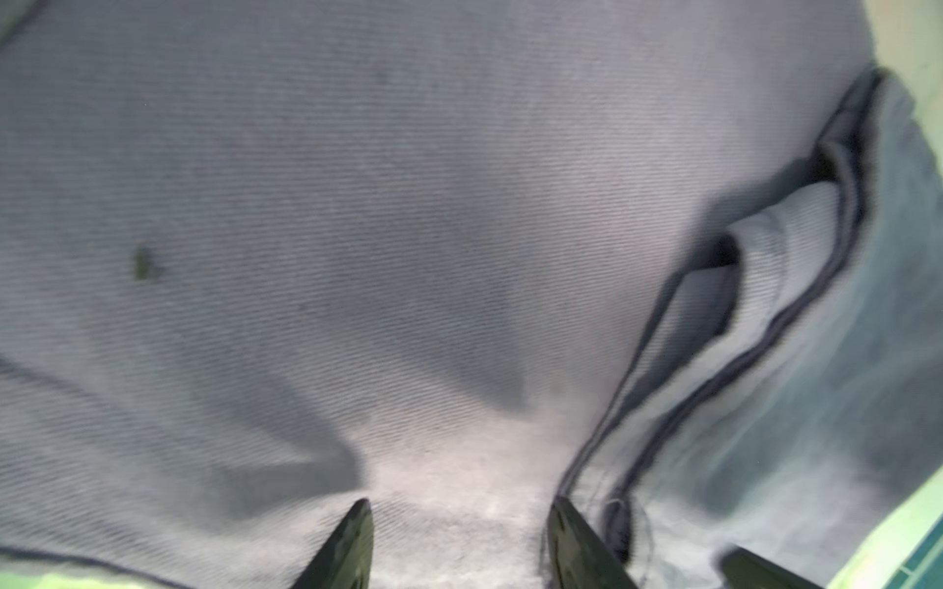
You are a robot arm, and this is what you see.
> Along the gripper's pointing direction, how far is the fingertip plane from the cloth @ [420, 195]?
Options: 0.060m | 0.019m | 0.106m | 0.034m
0.034m
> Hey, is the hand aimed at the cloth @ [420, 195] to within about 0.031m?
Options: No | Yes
No
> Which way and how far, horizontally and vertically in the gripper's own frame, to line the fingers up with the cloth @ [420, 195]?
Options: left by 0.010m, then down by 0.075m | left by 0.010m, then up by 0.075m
left by 0.010m, then up by 0.075m
